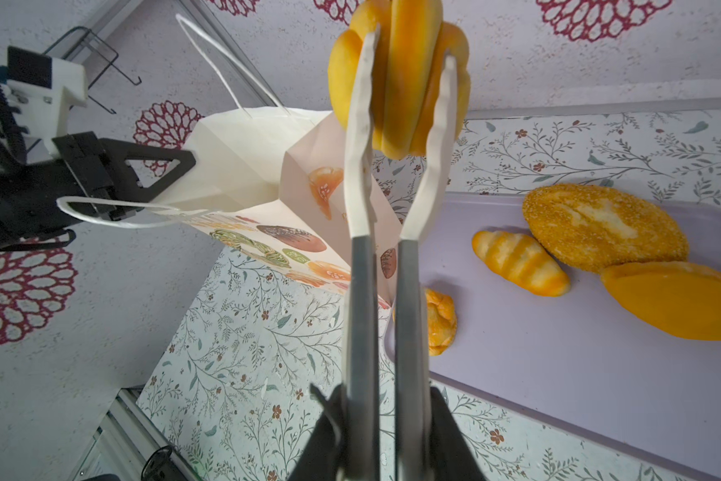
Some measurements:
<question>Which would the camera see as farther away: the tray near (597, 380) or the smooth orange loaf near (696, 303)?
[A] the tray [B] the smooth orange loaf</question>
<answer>A</answer>
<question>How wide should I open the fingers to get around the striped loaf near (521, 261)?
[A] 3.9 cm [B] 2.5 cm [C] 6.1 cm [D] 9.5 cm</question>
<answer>C</answer>
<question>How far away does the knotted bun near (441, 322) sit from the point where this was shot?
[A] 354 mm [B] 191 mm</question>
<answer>A</answer>
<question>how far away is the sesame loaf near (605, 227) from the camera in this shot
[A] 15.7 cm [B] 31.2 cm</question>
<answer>B</answer>
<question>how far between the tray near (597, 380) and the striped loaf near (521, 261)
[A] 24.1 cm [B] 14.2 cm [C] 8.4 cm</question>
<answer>B</answer>
